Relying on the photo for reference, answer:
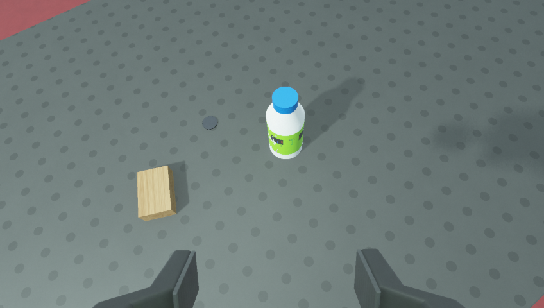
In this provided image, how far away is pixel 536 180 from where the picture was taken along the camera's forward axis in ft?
1.342

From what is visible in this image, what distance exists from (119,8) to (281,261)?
57.5cm

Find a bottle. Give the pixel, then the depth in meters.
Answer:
(285,123), 0.361 meters

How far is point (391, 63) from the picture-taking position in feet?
1.669

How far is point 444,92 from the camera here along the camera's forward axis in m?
0.478

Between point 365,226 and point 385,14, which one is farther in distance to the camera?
point 385,14

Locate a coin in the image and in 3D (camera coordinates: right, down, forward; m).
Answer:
(210, 122), at (-0.097, -0.049, 0.472)

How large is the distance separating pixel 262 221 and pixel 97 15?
0.529m

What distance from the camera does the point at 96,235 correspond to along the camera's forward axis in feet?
1.330

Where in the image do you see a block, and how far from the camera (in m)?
(156, 193), 0.404 m

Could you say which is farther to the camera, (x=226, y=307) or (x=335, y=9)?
(x=335, y=9)

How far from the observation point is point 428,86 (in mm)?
484

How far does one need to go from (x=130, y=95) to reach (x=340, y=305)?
44.6 centimetres

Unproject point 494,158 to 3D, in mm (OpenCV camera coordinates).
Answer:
(314, 7, 425)

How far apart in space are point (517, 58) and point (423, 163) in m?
0.268

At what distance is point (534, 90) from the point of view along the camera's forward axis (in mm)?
471

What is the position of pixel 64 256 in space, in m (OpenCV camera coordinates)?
(-0.271, 0.135, 0.395)

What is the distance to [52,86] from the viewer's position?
1.714 feet

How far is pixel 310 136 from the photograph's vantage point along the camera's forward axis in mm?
455

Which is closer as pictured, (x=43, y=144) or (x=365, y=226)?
(x=365, y=226)
